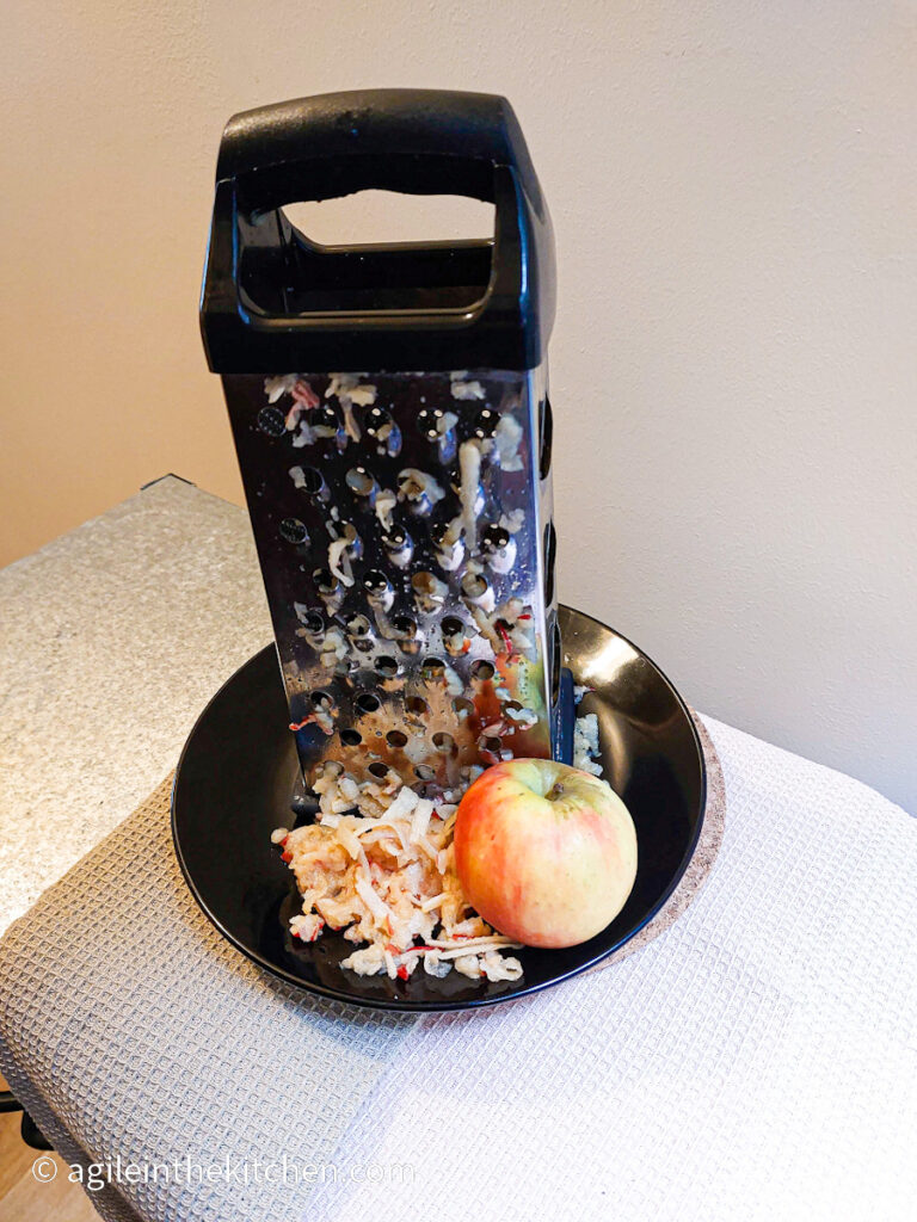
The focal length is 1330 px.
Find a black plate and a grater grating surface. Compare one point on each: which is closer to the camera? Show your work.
Black plate: at (268, 772), depth ≈ 55.0 cm
Grater grating surface: at (407, 565), depth ≈ 46.9 cm
Comparison: 46.9 < 55.0
Closer: grater grating surface
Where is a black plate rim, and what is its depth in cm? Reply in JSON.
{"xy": [441, 1004], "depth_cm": 45.6}
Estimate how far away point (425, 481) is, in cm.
44.7
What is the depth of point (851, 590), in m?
0.68
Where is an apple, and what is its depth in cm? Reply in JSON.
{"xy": [546, 852], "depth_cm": 45.9}
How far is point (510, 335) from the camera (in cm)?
40.7
